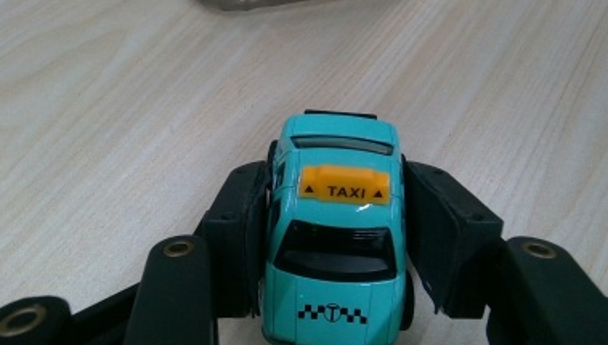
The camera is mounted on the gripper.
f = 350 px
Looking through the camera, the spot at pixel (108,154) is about 0.12 meters away.
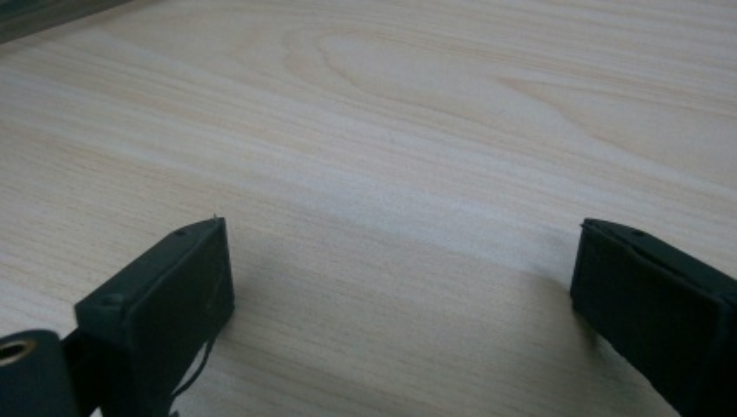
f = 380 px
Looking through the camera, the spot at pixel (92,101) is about 0.13 meters away.
